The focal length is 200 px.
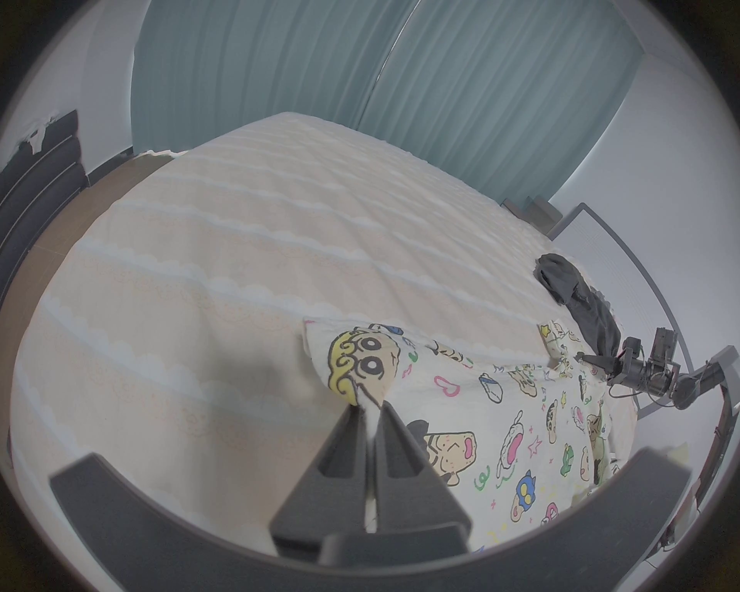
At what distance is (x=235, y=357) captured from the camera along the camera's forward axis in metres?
0.111

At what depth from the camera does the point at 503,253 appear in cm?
44.9

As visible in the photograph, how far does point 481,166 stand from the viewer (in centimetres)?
113.7

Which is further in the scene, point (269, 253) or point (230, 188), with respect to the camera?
point (230, 188)

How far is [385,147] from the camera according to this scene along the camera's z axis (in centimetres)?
70.2

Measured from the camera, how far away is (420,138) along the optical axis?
1009 mm

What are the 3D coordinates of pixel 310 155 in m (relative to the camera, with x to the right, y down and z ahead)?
(-0.124, -0.294, 0.356)

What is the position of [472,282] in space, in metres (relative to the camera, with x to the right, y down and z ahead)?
(0.158, -0.021, 0.285)

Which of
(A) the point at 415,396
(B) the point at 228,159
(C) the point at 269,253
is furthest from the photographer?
(B) the point at 228,159

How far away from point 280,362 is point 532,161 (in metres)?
1.953

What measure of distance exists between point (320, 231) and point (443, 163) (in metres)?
1.346

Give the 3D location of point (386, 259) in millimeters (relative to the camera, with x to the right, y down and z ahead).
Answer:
(20, -42, 229)

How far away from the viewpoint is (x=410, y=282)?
0.725 ft

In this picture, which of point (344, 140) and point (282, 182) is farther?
point (344, 140)

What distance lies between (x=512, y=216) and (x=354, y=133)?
1.015 metres

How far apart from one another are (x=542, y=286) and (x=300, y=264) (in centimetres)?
62.6

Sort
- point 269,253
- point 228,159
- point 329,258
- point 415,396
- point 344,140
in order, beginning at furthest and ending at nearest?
point 344,140 > point 228,159 > point 329,258 > point 269,253 > point 415,396

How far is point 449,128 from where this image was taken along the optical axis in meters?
0.945

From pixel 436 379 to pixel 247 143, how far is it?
0.521 meters

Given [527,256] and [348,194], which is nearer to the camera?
[348,194]

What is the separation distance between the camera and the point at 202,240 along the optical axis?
0.150 m

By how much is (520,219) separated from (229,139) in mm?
1524

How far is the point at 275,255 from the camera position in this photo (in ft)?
0.568
